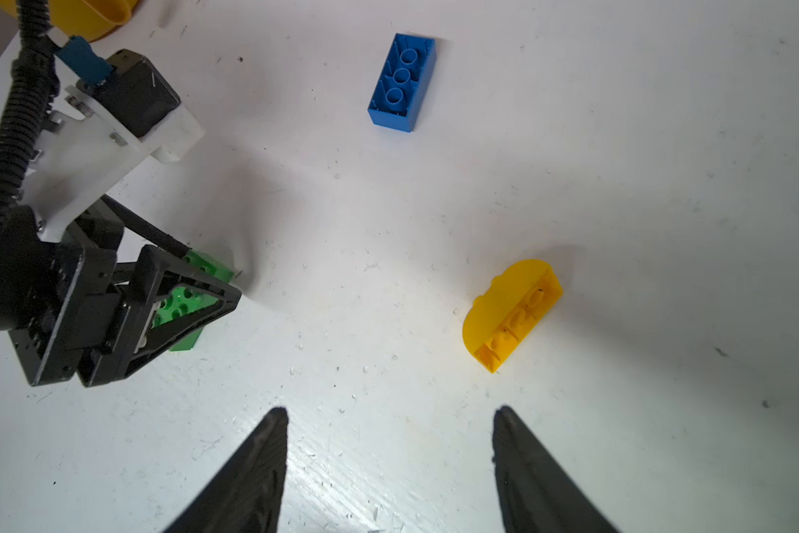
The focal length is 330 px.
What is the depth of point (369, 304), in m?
0.234
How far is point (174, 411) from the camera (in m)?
0.246
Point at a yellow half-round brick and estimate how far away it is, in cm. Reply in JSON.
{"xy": [508, 313], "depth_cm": 18.3}
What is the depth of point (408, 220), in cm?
24.1
